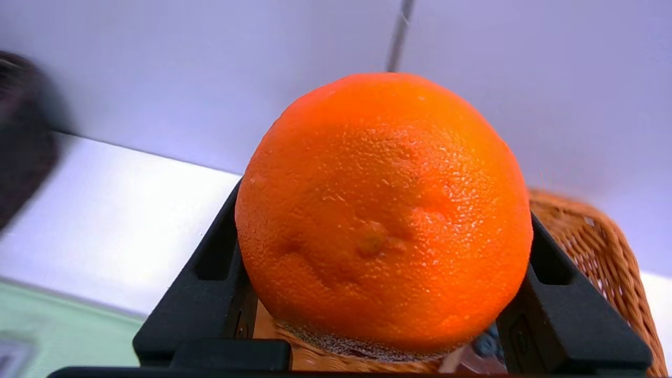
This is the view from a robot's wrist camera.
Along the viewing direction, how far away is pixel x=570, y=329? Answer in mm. 71 mm
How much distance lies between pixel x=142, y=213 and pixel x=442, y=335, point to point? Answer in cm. 35.6 cm
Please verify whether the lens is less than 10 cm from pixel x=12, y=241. No
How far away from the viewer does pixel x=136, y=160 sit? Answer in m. 0.385 m
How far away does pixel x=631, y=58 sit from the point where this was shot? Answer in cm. 20.3 cm
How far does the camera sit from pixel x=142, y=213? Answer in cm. 34.7 cm
